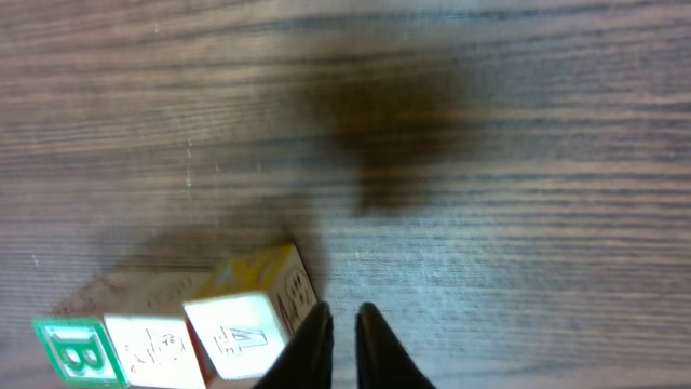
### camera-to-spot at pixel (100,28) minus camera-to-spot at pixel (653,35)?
2.3 cm.

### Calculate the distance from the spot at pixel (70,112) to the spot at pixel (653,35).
18.1 cm.

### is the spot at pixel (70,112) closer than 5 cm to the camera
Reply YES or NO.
NO.

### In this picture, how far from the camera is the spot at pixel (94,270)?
14.9 cm.

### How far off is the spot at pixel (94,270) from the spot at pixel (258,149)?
9.7 cm.

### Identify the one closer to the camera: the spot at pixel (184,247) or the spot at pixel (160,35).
The spot at pixel (160,35).

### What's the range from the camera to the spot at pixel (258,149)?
11.7 cm.

